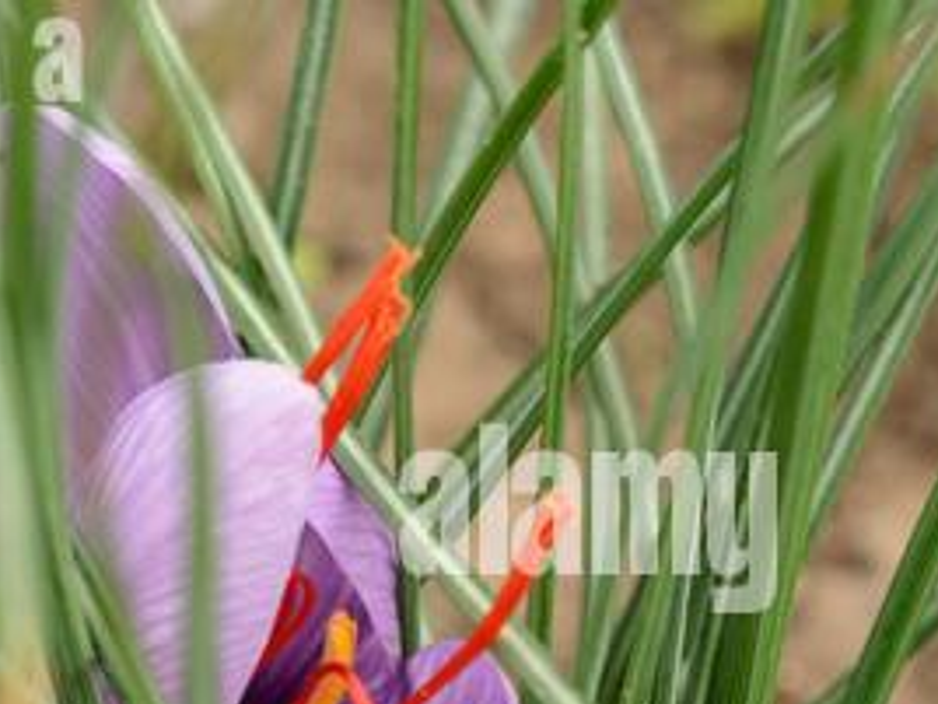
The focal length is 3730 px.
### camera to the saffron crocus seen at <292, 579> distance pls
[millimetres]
around 243mm

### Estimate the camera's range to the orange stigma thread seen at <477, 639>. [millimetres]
around 219mm

